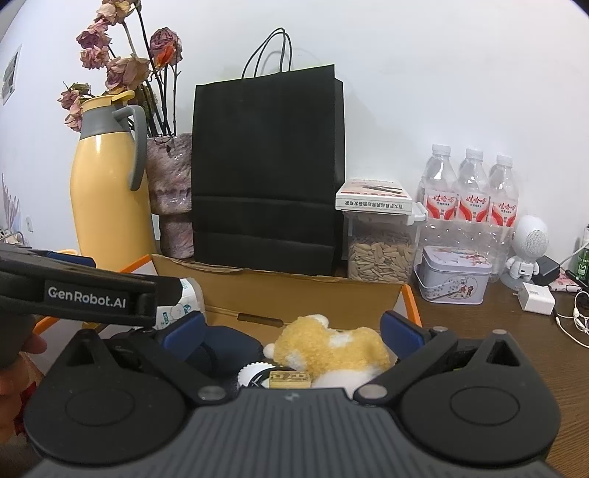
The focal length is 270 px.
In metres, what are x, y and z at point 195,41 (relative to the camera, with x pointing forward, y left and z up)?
(0.459, 0.220, 0.458)

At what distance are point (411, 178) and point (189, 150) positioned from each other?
40.2 centimetres

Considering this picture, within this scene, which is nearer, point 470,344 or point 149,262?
point 470,344

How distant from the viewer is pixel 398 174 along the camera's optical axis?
45.3 centimetres

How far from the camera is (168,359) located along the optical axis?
0.069 meters

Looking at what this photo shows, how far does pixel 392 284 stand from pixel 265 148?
0.872 ft

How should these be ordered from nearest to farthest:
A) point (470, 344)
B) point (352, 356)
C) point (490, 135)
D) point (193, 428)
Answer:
point (193, 428), point (470, 344), point (352, 356), point (490, 135)

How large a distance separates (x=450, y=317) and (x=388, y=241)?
0.464ft

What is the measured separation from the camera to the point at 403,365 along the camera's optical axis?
0.067 meters

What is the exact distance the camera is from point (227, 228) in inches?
17.89

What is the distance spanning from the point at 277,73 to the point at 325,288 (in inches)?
12.57

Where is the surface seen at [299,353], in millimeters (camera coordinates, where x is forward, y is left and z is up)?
(218, -4, -91)

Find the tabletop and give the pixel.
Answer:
(537, 340)

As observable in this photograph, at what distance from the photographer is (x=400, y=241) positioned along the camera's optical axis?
1.211 ft

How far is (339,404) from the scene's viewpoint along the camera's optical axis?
52mm

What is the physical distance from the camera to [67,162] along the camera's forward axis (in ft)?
2.324

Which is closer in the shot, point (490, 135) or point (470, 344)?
point (470, 344)

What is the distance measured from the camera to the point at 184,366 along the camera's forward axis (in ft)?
0.217
